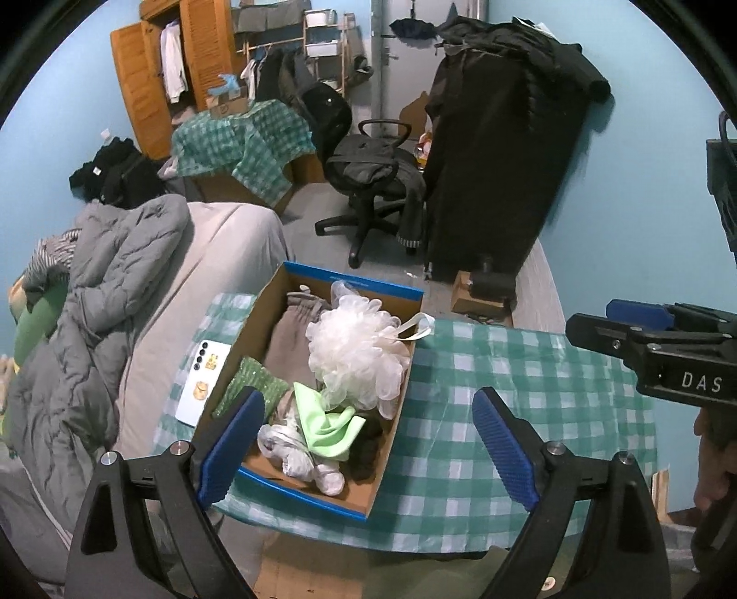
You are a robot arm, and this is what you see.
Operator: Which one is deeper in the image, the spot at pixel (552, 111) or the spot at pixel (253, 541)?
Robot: The spot at pixel (253, 541)
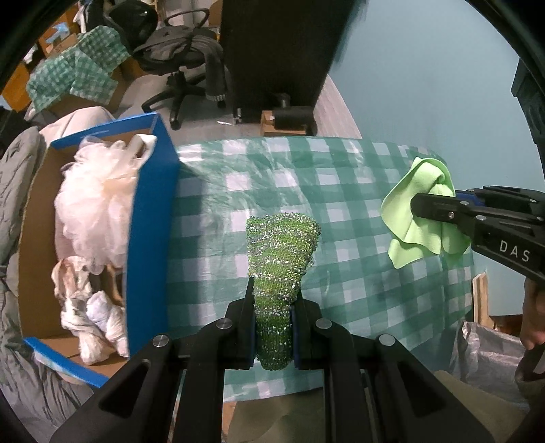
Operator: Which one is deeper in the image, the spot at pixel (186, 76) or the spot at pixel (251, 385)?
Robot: The spot at pixel (186, 76)
